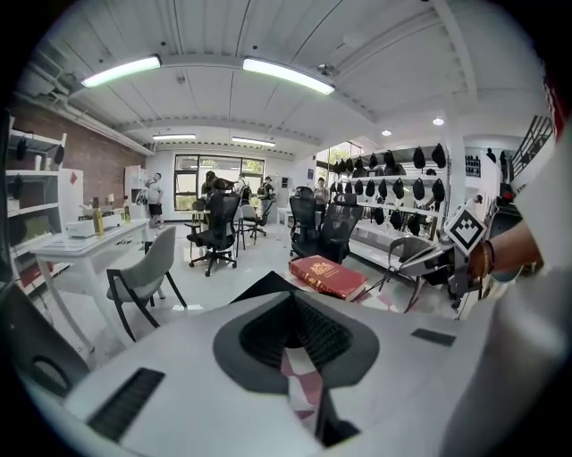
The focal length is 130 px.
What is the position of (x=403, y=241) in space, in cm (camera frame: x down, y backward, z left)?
(18.5, -137.1, -141.9)

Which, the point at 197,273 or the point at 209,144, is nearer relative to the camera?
the point at 197,273

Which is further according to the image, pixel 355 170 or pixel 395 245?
pixel 355 170

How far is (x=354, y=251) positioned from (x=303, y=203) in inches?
52.03

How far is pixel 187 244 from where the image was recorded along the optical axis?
233.6 centimetres

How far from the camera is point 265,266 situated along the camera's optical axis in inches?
73.97

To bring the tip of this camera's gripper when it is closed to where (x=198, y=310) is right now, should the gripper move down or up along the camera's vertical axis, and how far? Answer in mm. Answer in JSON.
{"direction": "down", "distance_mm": 694}

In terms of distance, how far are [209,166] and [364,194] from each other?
466.3 cm

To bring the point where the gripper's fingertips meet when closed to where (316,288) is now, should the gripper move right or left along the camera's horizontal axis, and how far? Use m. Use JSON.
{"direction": "right", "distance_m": 0.087}

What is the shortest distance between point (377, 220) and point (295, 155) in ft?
13.621

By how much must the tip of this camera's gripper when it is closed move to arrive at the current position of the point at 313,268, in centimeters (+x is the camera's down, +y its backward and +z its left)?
(11.6, -41.6, -9.0)

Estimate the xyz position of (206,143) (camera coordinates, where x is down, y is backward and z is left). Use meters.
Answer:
(-2.869, -3.756, 2.819)

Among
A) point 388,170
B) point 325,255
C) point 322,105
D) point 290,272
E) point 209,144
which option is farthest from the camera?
point 209,144

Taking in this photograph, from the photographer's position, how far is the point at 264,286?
1.501ft

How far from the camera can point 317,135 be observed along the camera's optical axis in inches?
131.72

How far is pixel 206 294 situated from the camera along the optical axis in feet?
3.838

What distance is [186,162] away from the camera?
368.4 centimetres

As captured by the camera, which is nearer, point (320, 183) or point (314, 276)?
point (314, 276)

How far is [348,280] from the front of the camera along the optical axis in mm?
437

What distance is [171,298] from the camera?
976 millimetres

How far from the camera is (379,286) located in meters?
1.448

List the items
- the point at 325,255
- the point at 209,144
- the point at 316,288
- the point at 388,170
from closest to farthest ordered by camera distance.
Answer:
the point at 316,288 → the point at 325,255 → the point at 388,170 → the point at 209,144

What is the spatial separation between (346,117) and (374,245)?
9.181ft

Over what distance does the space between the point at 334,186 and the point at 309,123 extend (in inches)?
69.28

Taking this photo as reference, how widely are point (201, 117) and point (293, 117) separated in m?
2.174

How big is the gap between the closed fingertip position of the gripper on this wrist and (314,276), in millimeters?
386

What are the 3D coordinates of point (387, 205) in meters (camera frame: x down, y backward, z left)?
(-0.300, -1.666, -1.406)
